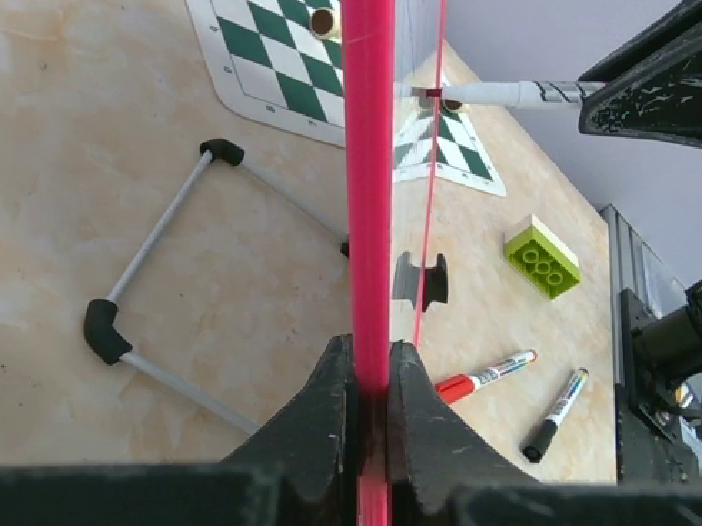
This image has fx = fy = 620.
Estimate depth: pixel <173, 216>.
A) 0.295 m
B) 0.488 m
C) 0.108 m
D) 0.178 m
A) 0.295 m
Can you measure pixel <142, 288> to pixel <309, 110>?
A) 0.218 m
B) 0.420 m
A) 0.218 m
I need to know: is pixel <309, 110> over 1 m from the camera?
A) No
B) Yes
A) No
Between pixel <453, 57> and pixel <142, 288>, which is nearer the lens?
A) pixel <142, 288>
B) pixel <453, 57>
A) pixel <142, 288>
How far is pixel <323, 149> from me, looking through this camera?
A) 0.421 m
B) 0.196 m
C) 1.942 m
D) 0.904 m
A) 0.421 m
